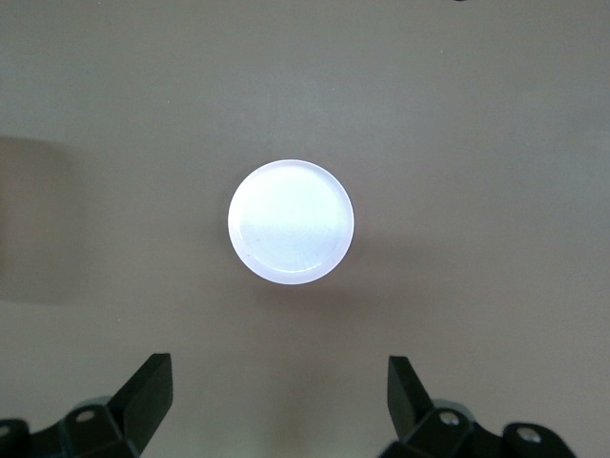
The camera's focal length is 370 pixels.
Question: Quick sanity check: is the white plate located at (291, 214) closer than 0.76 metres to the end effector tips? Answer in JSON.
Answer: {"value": true}

